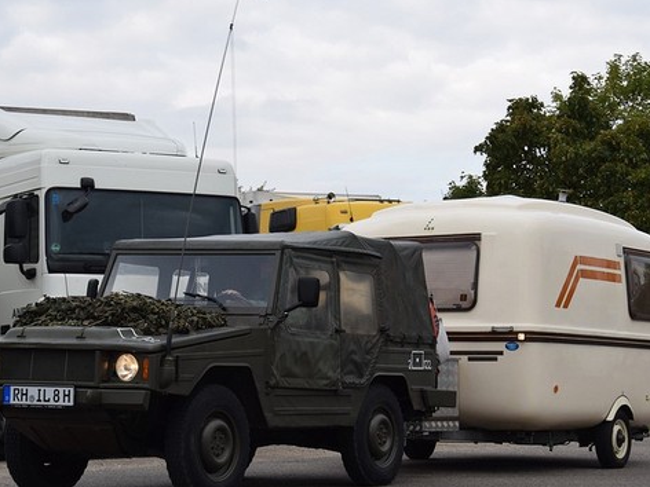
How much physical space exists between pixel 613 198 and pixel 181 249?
105 feet

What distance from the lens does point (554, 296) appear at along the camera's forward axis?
56.0ft

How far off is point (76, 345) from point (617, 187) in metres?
35.0

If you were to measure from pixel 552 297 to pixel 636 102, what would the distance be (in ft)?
143

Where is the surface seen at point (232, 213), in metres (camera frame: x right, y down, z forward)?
(-1.00, -0.32, 18.05)

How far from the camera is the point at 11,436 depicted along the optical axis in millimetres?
12976

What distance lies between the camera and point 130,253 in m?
14.4

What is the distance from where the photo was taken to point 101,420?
39.6ft

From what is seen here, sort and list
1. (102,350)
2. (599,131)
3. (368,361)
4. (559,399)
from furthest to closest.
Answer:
(599,131)
(559,399)
(368,361)
(102,350)

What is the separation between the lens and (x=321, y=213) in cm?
2296

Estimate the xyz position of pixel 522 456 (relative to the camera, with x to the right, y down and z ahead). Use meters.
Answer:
(2.39, 2.57, 20.35)

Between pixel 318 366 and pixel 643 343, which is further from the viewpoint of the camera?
pixel 643 343

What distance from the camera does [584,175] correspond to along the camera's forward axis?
4631 centimetres

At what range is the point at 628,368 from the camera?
1839 centimetres

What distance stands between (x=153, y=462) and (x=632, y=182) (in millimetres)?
29447

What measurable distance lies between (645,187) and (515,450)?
970 inches

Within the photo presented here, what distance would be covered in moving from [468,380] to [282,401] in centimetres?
401

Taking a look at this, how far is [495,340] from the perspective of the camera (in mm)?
16787

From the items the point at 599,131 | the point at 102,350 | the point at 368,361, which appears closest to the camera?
the point at 102,350

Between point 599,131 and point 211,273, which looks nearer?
point 211,273

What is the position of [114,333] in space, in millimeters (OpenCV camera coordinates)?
(-1508, 648, 12095)

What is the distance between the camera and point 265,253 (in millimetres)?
13609

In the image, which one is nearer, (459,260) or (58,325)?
(58,325)
